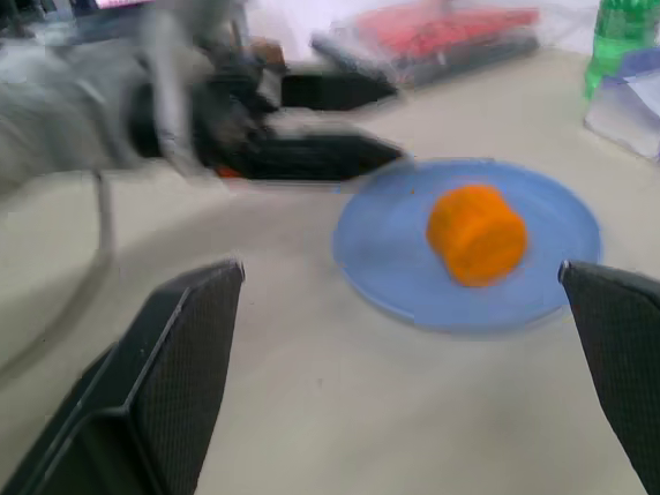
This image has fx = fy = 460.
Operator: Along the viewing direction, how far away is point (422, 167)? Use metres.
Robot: Maybe 0.427m.
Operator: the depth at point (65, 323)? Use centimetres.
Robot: About 34.9cm.
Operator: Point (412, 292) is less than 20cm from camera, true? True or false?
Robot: false
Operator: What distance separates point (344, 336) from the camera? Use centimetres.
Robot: About 30.6cm.
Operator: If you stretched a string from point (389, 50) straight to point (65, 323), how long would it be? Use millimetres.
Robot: approx 532mm
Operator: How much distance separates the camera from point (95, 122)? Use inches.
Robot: 9.6in.
